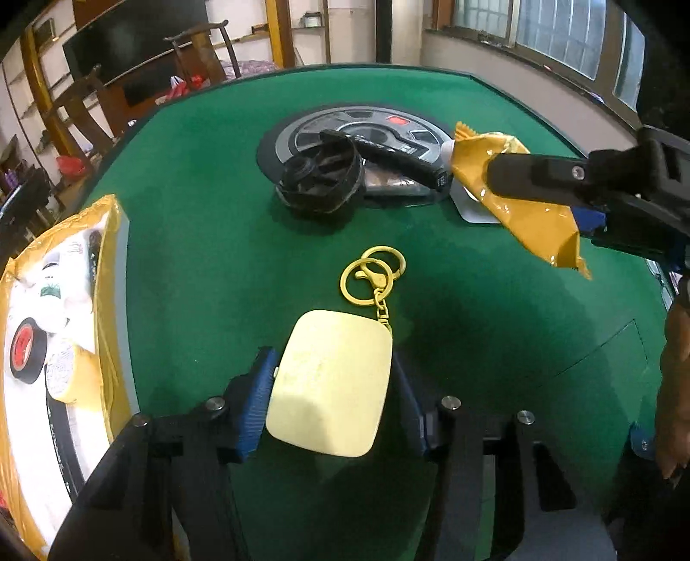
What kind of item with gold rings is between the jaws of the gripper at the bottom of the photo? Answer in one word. Keychain
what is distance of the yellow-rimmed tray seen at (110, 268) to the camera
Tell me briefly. Estimated at 14.2 centimetres.
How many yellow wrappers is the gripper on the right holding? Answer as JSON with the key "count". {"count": 1}
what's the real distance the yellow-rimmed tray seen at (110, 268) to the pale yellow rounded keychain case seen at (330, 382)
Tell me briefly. About 17.1 centimetres, straight-line.
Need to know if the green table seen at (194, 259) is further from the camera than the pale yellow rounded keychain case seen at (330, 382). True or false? True.
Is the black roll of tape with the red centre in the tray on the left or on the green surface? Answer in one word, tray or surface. Tray
